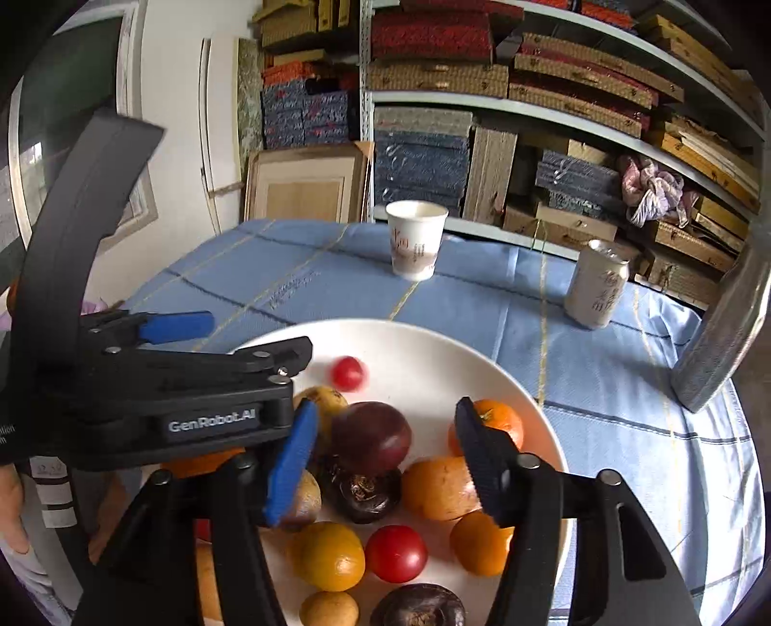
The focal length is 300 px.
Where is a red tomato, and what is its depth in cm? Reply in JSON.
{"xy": [349, 374], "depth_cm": 20.7}
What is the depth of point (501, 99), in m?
0.766
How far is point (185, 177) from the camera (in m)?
0.960
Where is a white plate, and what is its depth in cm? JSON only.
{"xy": [421, 370], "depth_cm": 22.3}
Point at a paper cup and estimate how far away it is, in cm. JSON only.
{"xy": [416, 225], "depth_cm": 30.8}
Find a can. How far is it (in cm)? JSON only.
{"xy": [601, 272], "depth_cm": 25.1}
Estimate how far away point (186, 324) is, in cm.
16.3
